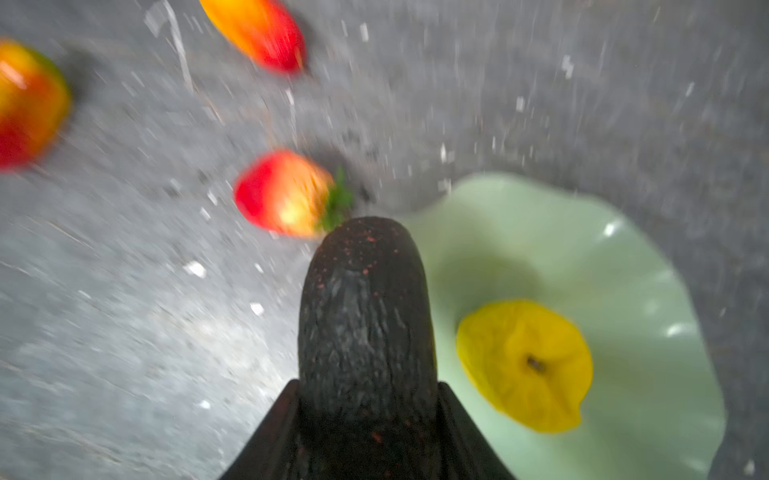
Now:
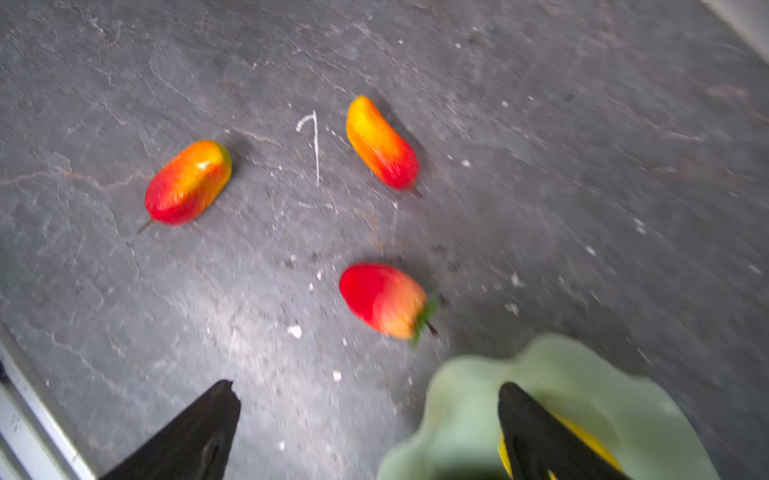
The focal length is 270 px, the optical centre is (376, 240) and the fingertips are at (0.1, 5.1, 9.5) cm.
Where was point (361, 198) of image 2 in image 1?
[246, 95]
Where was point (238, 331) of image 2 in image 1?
[123, 286]
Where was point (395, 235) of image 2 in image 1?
[296, 131]
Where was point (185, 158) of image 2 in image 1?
out of view
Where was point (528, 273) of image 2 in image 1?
[457, 144]
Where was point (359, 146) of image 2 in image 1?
[225, 26]
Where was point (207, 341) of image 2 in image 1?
[85, 306]
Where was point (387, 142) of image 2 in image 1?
[253, 9]
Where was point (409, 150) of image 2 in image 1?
[284, 16]
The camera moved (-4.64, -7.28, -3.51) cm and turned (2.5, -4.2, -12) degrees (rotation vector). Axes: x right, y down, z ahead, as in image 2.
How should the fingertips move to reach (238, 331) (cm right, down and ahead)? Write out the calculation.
Same point in image 1: (123, 286)
Lens distortion: small
With the camera's turn undone = (123, 286) rotated by (-2.5, 4.2, 12) degrees = (152, 246)
Parallax in x = 152 − 238 = -86 px
Pixels from centre = 152 − 376 = -224 px
Depth = (focal length × move right − pixels from centre × move ahead) ÷ parallax = (270 × (-4.64) − (-224) × (-3.51)) ÷ (-86) = (-1252.8 − 786.24) ÷ (-86) = -2039.04 ÷ (-86) = 23.7 cm
Right of the camera ≈ -12.1 cm
Down from the camera ≈ 7.5 cm
Offset = (right, down, depth) − fingertips = (-12.1, 7.5, 23.7) − (0.1, 5.1, 9.5) = (-12.2, 2.4, 14.2) cm
Is that point where the fingertips would close? no
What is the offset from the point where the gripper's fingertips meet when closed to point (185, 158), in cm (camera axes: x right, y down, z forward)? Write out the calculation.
Same point in image 1: out of view, so can't triangulate
Depth ≈ 21.5 cm
Right of the camera ≈ -15.2 cm
Down from the camera ≈ -6.1 cm
Offset = (right, down, depth) − fingertips = (-15.2, -6.1, 21.5) − (0.1, 5.1, 9.5) = (-15.3, -11.2, 12.0) cm
Is that point where the fingertips would close? no
